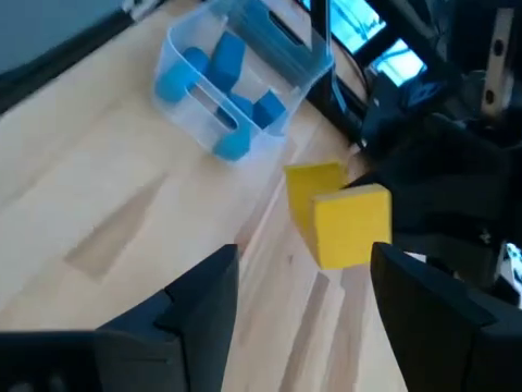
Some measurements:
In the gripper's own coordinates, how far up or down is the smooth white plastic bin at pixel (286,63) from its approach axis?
Up by 0.056 m.

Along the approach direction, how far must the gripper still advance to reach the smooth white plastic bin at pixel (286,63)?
0.408 m.

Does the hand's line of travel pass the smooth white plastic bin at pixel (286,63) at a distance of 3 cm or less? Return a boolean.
False

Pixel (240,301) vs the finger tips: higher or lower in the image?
Lower.

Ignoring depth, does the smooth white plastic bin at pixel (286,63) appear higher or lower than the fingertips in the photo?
Higher.

